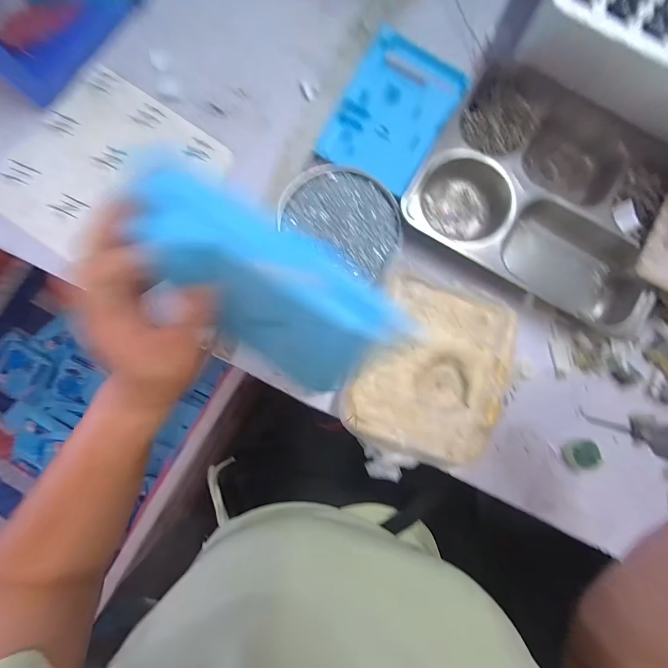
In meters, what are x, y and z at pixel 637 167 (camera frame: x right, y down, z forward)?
(0.334, -0.184, 0.357)

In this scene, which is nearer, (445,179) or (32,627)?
(32,627)

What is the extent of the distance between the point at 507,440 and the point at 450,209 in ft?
0.90

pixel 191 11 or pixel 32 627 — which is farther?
pixel 191 11

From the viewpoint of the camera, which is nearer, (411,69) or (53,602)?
(53,602)

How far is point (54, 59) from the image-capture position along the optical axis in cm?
37.1

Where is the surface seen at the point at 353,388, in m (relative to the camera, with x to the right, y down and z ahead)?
(0.021, 0.058, 0.342)

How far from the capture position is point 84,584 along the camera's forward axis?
25.3 cm

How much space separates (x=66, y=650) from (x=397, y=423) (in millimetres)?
313

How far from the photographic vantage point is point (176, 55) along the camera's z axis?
1.273ft

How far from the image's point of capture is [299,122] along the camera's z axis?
38.3 cm

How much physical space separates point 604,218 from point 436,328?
226 mm

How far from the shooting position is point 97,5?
372mm

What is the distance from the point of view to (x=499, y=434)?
365mm

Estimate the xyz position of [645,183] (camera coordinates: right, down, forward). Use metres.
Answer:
(0.339, -0.164, 0.352)

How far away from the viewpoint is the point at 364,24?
1.280 ft

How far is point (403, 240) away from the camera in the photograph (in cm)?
35.8

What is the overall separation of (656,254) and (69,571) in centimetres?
60.5

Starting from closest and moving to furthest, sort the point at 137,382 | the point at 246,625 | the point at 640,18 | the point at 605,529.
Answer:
the point at 246,625, the point at 137,382, the point at 640,18, the point at 605,529

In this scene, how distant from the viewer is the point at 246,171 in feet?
1.21

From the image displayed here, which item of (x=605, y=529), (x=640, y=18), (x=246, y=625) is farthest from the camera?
(x=605, y=529)

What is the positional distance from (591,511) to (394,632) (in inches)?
11.80

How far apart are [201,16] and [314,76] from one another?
0.15 meters
